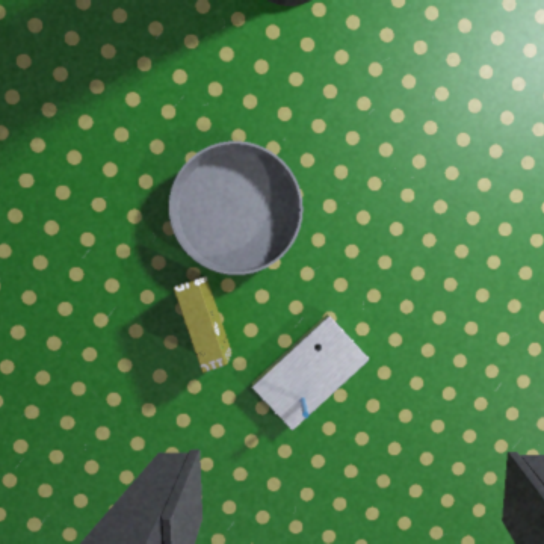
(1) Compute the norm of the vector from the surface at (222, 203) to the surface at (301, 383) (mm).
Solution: 173
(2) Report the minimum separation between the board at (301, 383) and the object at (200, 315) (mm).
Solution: 33
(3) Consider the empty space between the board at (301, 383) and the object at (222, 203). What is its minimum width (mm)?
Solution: 68
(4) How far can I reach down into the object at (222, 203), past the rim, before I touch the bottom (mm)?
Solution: 23
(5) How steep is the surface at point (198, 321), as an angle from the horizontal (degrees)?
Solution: 0
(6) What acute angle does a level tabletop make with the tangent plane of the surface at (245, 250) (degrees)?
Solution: 0
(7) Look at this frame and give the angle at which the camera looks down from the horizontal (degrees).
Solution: 88
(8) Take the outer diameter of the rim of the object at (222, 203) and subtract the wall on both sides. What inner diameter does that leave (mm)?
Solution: 107
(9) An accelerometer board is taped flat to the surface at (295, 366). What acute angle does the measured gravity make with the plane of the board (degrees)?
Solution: 90
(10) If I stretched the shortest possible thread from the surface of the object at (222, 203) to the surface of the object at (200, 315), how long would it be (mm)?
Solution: 10
